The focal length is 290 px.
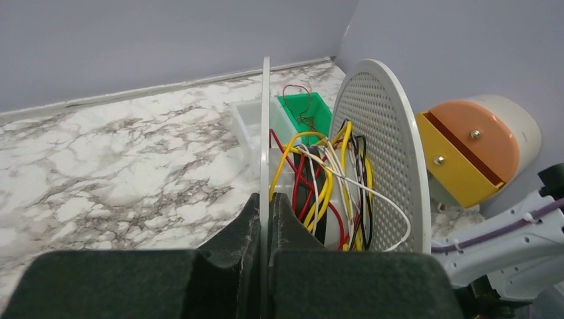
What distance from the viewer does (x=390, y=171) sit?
139 mm

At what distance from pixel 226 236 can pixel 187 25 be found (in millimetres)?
715

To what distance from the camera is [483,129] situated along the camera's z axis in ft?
1.912

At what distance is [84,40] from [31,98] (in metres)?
0.178

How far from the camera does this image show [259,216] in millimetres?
107

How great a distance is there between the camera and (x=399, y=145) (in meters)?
0.132

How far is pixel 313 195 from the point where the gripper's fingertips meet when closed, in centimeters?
2.8

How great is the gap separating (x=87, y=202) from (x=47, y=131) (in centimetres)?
20.0

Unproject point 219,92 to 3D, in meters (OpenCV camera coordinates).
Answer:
(-0.178, -0.192, 0.789)

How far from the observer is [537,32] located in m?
0.596

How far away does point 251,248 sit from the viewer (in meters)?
0.079

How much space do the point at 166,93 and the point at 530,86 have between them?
33.69 inches

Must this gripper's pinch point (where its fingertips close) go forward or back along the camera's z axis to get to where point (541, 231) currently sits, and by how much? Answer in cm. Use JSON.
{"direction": "forward", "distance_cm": 15.4}

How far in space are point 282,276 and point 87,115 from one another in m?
0.763

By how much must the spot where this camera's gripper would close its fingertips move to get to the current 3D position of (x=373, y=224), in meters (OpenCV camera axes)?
(0.055, 0.014, 0.006)

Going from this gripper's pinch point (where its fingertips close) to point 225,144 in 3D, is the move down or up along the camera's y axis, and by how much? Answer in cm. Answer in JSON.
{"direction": "up", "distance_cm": 6.2}

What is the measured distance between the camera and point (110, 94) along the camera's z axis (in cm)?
68.9

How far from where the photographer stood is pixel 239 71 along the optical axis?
2.845 feet

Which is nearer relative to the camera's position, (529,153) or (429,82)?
(529,153)

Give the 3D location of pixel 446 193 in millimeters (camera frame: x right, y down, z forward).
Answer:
(374, 71, 661)

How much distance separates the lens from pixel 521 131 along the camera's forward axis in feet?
1.921

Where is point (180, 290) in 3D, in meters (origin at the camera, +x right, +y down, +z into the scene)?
(-0.011, 0.014, 0.031)

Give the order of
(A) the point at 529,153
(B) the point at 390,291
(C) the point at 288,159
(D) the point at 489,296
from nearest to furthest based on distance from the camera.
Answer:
(B) the point at 390,291, (C) the point at 288,159, (D) the point at 489,296, (A) the point at 529,153

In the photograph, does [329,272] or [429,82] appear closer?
[329,272]

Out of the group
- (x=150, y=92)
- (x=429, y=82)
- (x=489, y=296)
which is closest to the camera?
(x=489, y=296)

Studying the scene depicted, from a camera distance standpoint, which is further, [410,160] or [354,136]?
[354,136]

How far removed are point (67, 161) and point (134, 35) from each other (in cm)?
30.2
